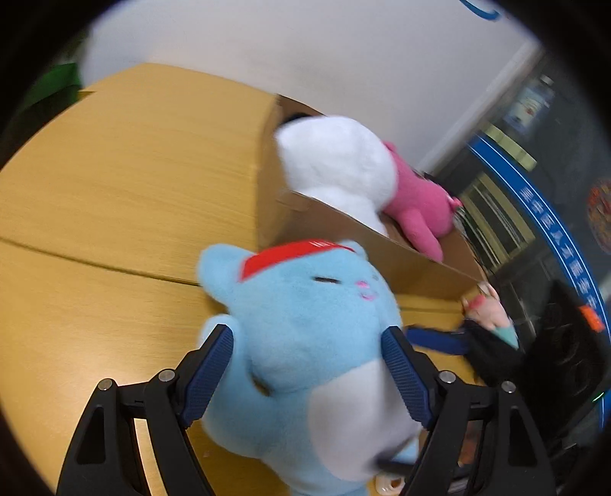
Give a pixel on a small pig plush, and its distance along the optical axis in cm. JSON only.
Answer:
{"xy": [493, 317], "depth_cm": 34.0}

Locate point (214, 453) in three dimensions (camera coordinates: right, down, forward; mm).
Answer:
(-69, 140, 122)

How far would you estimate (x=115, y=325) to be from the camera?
0.448 feet

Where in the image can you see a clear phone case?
(390,485)

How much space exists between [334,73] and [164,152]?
2.325ft

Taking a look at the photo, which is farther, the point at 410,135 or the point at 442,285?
the point at 410,135

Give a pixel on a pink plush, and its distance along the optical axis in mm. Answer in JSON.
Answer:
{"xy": [416, 202], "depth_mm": 419}

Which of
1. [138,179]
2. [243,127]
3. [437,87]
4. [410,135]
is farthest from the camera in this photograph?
[410,135]

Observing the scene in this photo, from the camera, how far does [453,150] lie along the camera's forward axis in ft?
3.114

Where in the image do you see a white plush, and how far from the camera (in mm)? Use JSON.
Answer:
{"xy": [336, 160], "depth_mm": 223}

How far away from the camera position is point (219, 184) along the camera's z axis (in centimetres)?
29.8

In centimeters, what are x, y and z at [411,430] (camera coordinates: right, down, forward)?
(6.1, 9.8, 10.3)

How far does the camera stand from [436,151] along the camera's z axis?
0.975 m

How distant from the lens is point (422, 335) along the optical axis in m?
0.175

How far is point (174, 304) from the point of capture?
17.8 cm

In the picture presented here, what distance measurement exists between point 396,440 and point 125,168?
385 mm

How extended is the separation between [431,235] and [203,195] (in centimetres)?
41.0

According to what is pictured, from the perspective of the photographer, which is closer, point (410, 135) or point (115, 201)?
point (115, 201)

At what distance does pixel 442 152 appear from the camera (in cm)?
96.7

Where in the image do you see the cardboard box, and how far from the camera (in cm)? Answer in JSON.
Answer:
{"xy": [344, 237], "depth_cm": 20.1}

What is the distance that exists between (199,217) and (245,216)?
6.1 cm

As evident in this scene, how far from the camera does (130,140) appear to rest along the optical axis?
0.813 ft
